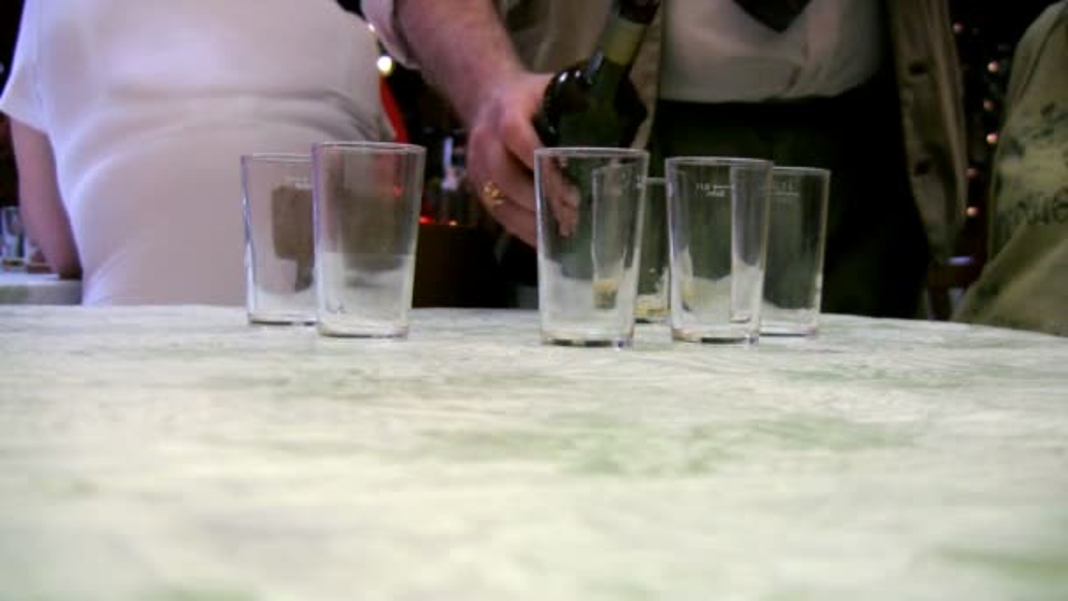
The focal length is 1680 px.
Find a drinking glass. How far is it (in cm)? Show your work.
Pixel: (589, 243)
Opposite edges: (585, 345), (591, 148)
Size in pixels = sqrt((591 - 585)^2 + (345 - 148)^2) = 197 px
Physical size: about 11.9 cm
Depth = focal length * physical size / size in pixels = 1680 * 11.9 / 197 = 101.5 cm
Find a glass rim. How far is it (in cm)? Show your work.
Pixel: (369, 146)
Opposite edges: (313, 144), (425, 150)
Size in pixels = sqrt((425 - 313)^2 + (150 - 144)^2) = 112 px
Physical size: about 6.9 cm
Depth = focal length * physical size / size in pixels = 1680 * 6.9 / 112 = 103.5 cm
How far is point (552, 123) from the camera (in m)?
1.330
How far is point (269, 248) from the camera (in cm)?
110.1
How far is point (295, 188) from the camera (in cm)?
110.5
